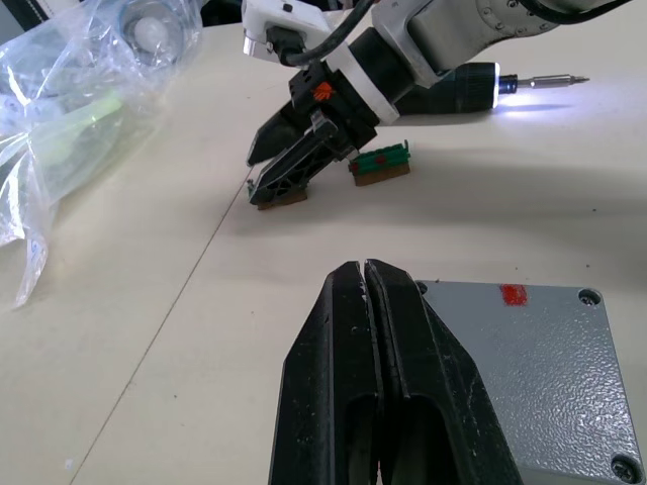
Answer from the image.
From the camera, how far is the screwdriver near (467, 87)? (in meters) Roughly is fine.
0.31
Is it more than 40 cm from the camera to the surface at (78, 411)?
Nope
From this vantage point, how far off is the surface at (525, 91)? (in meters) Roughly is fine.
0.33
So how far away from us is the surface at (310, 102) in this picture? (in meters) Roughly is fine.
0.25
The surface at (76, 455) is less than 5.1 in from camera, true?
Nope
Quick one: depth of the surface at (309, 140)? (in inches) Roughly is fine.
10
